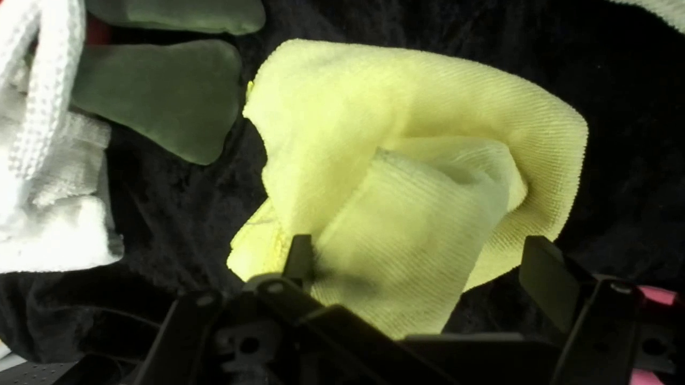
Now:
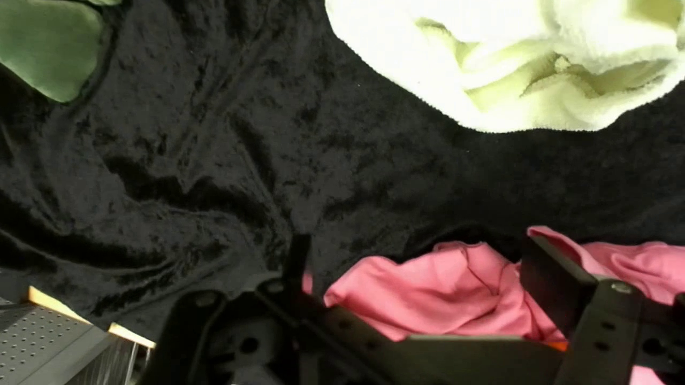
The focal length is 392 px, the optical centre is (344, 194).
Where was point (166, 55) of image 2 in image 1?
hidden
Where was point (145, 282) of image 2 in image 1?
hidden
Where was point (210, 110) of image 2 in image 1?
hidden
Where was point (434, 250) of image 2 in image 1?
out of view
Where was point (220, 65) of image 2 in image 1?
hidden
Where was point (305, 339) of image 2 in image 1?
on the gripper
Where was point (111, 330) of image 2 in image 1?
out of view
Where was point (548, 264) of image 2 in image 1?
on the gripper
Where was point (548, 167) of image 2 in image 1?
out of view
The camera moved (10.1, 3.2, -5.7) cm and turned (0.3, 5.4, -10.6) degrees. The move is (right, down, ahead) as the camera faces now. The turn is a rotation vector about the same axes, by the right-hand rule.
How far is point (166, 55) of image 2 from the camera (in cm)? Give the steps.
Same point in image 1: hidden, so can't triangulate
Estimated depth ≈ 26.5 cm
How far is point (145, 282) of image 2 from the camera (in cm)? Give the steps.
Same point in image 1: hidden, so can't triangulate
Estimated depth ≈ 31.8 cm
